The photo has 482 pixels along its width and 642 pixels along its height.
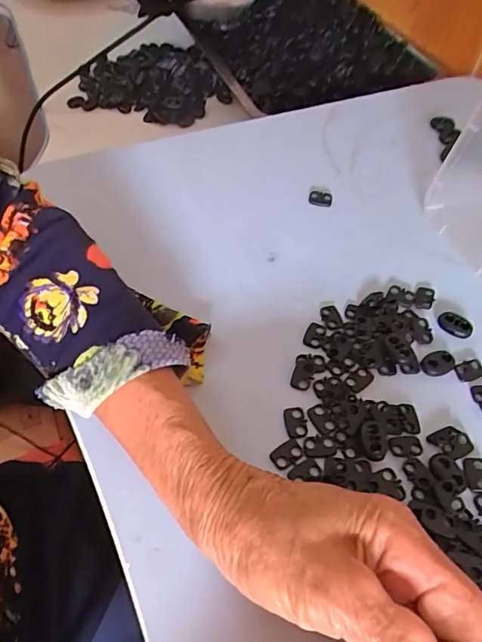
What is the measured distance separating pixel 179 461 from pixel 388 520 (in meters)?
0.091

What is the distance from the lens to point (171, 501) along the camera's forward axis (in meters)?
0.214

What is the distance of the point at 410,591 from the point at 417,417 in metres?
0.114

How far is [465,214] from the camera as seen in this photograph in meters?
0.361

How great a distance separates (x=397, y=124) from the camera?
17.03 inches

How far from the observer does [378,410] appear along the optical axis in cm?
27.6

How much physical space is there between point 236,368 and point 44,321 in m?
0.113

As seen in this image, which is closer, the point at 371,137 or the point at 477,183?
the point at 477,183

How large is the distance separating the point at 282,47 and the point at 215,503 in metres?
0.621

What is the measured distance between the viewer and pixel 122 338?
239 millimetres

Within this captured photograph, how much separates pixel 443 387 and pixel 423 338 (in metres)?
0.036

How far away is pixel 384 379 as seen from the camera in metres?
0.290

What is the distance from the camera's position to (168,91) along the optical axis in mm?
564

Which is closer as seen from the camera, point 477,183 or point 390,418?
point 390,418

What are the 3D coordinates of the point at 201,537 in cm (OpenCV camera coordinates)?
(-1.7, 9.0, 19.7)

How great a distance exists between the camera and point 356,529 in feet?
0.603

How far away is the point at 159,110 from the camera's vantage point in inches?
21.57

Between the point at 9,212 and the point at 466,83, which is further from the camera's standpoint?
the point at 466,83

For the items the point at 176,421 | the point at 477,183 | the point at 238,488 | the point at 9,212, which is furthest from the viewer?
the point at 477,183

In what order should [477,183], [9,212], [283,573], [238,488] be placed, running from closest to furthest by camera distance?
[283,573]
[238,488]
[9,212]
[477,183]

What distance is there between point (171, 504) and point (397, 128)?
37.8cm

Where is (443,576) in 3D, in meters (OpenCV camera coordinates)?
(0.074, 0.094, 0.174)

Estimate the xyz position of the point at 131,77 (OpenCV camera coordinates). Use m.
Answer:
(-0.139, -0.307, 0.597)
